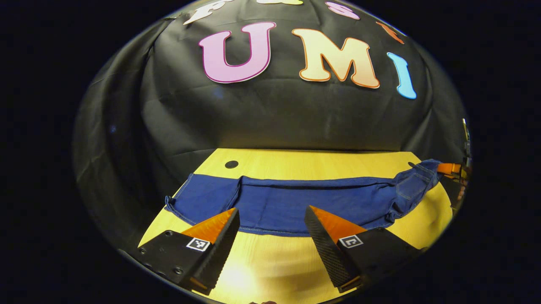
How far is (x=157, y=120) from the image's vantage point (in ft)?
1.758

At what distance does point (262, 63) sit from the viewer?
366 mm

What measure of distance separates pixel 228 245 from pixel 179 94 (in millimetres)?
675

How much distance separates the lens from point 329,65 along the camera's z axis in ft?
1.110

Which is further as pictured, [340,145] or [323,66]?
[340,145]

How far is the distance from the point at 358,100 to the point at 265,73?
36.2 cm

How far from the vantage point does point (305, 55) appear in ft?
1.089

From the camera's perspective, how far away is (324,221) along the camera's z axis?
0.344 ft

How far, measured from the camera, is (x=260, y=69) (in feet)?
1.254

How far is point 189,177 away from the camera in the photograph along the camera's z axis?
1.463ft

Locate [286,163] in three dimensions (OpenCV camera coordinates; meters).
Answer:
(0.061, 0.037, 0.507)

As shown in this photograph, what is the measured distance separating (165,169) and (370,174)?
1069mm

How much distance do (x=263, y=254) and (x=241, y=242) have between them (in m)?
0.057

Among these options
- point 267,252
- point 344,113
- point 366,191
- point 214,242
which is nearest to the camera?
point 214,242

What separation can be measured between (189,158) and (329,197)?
2.290 feet

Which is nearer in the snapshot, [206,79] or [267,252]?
[267,252]

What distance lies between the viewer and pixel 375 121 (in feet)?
1.373

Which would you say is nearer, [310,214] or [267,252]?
[310,214]

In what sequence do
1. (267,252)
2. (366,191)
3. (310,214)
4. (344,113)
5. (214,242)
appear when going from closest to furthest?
(214,242), (310,214), (267,252), (366,191), (344,113)

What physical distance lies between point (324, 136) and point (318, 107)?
137 mm

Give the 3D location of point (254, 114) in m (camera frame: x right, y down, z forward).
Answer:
(-0.061, -0.176, 0.496)

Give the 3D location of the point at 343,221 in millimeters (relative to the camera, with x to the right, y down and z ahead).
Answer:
(68, 72, 99)

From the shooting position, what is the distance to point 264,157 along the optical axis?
553 mm
